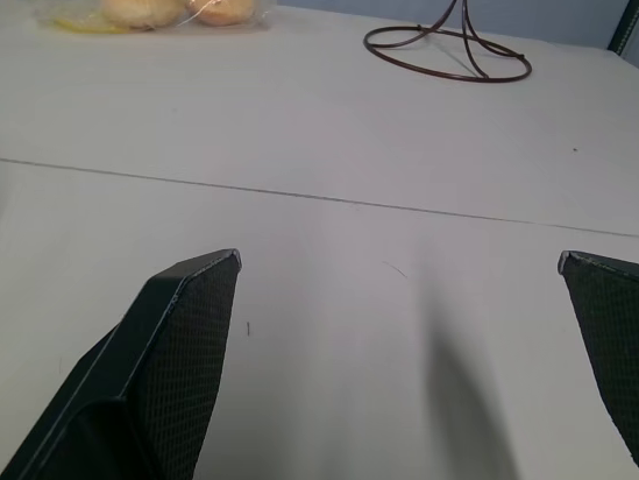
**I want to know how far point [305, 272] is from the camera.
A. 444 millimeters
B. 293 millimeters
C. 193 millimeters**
C.

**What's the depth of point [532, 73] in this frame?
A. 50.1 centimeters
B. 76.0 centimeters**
A.

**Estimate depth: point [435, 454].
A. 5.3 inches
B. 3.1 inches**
A.

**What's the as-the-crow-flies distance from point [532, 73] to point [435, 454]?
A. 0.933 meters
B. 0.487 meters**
B.

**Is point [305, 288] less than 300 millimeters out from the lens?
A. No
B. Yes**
B.

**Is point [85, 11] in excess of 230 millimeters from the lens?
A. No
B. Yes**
B.

